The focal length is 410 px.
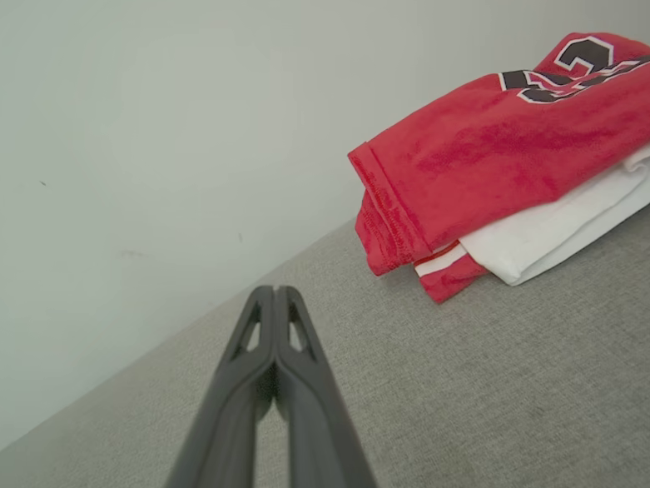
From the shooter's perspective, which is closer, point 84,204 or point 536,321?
point 536,321

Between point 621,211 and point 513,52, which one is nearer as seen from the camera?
point 621,211

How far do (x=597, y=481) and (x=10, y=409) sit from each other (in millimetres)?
928

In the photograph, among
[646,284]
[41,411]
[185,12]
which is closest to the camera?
[646,284]

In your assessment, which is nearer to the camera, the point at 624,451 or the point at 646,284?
the point at 624,451

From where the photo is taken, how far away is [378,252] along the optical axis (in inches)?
11.09

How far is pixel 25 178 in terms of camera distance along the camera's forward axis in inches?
21.82

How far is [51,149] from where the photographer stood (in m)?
0.54

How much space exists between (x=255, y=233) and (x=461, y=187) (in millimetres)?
420

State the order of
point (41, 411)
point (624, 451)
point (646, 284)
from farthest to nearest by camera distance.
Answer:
point (41, 411) > point (646, 284) > point (624, 451)

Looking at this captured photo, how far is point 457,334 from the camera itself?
0.785ft

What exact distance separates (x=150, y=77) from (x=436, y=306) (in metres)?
0.48

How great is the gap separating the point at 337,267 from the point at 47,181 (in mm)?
476

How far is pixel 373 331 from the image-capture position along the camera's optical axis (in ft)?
0.90

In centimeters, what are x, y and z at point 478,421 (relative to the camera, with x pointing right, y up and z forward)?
(7.0, -8.2, 19.7)

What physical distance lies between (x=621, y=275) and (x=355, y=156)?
0.18 metres

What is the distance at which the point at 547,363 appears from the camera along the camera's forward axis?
0.20 metres

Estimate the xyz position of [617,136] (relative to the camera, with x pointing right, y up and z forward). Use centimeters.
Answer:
(15.3, 5.7, 22.8)

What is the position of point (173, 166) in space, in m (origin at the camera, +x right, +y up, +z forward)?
(-0.222, 0.112, 0.580)

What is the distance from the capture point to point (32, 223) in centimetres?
58.2

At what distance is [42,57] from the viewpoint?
497 millimetres

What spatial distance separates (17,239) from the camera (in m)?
0.59
